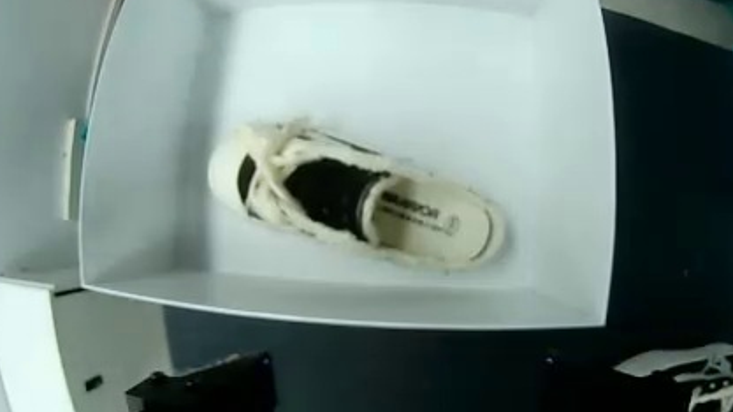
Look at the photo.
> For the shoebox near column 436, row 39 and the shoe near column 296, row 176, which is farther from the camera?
the shoebox
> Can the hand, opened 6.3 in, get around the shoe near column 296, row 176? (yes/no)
yes
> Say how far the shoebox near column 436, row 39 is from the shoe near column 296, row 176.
about 7.8 in
